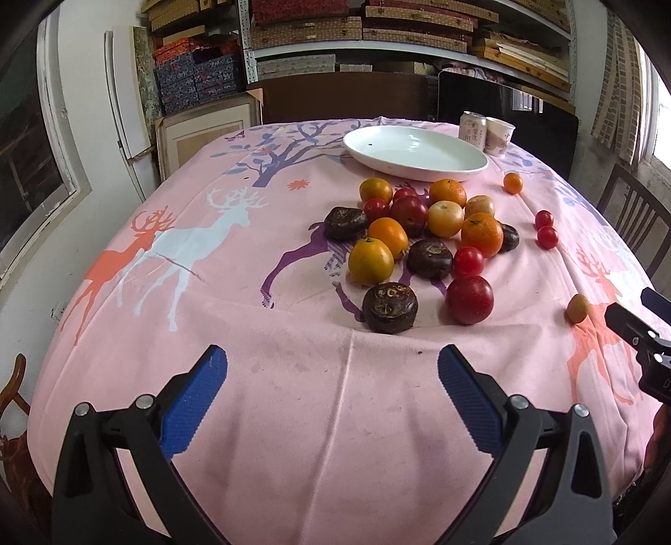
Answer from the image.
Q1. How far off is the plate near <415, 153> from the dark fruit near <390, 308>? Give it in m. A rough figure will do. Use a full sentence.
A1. The segment joining the dark fruit near <390, 308> and the plate near <415, 153> has a length of 0.38 m.

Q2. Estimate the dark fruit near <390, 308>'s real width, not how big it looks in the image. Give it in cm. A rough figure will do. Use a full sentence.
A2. A grasp on the dark fruit near <390, 308> requires a jaw opening of about 4 cm.

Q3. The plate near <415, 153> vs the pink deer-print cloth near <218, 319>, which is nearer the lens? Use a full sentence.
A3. The nearer to the camera, of the plate near <415, 153> and the pink deer-print cloth near <218, 319>, is the pink deer-print cloth.

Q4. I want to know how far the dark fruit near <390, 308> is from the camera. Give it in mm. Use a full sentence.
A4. Relative to the camera, the dark fruit near <390, 308> sits at a depth of 173 mm.

